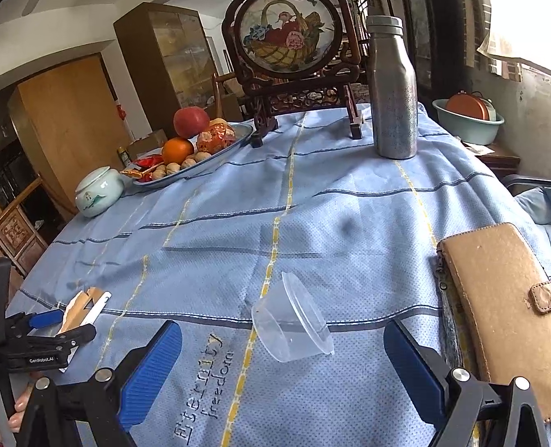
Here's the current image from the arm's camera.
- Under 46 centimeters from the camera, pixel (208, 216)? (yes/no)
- Yes.
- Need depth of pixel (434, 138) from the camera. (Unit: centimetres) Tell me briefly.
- Roughly 34.9 centimeters.
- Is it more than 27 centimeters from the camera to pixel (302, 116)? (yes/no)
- Yes.
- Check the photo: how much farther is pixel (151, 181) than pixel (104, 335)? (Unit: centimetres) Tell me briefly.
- 28.5 centimeters, approximately.
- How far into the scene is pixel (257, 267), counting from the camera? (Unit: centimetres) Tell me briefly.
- Roughly 22.8 centimeters.
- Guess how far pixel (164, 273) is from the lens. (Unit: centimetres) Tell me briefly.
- 25.7 centimeters.
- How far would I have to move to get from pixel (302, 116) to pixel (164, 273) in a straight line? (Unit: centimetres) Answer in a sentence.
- It comes to 52.2 centimeters.
